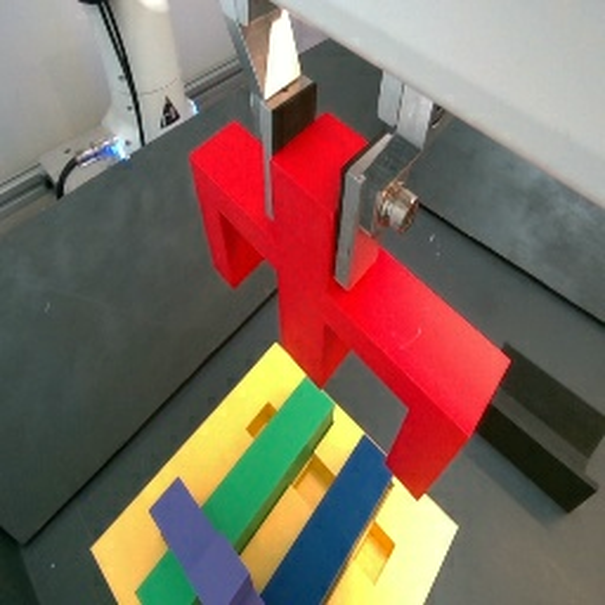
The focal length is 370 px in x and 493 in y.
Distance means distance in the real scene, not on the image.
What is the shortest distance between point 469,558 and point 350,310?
32.5cm

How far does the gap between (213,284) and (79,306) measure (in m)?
0.15

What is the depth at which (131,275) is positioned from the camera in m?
0.43

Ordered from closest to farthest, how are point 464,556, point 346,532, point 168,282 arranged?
point 346,532 → point 464,556 → point 168,282

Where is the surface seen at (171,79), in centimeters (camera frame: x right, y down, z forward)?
(-18.4, -25.1, 54.4)

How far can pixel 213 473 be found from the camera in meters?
0.35

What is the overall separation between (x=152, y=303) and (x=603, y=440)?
0.54 m

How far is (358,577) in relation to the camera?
308 mm

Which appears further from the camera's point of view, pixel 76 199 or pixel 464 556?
pixel 76 199

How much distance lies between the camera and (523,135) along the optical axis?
0.209ft

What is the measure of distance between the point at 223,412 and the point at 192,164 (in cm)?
24.3

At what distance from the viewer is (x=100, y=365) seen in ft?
1.33

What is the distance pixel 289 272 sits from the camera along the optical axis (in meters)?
0.16

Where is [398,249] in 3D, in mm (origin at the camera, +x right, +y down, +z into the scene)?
(163, -66, 588)

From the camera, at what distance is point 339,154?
0.443 ft

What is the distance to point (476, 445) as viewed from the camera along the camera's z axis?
1.388 feet

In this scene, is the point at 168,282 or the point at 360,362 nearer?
the point at 168,282

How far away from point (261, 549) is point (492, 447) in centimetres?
27.8

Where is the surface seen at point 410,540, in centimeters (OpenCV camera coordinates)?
(10.1, 15.5, 32.2)

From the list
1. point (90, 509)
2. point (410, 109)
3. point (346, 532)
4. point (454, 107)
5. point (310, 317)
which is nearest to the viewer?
point (454, 107)

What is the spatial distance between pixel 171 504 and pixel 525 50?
1.030ft

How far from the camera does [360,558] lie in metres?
0.34

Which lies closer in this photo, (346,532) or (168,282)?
(346,532)
